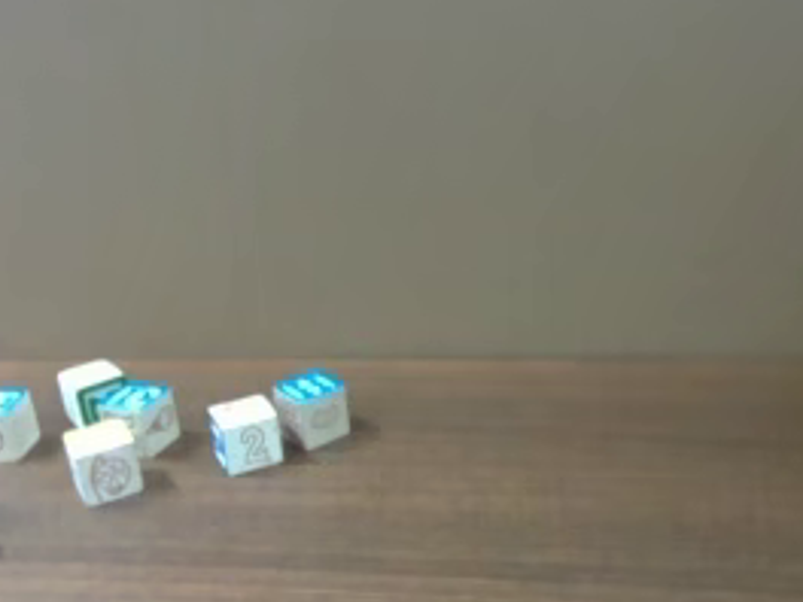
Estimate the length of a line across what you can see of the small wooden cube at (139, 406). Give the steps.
Real span ≈ 4.1 cm
Opposite edges: (119, 386), (173, 440)
Apparent span = √((173 - 119)² + (440 - 386)²) = 76 px
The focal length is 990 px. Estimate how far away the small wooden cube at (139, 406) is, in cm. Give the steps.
Depth = focal length × real span / apparent span = 990 × 4.1 / 76 = 53.4 cm
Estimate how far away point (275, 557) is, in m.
0.449
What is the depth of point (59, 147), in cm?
61.3
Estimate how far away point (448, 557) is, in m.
0.442
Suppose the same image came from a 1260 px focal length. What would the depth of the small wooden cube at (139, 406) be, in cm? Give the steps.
Depth = focal length × real span / apparent span = 1260 × 4.1 / 76 = 68.0 cm
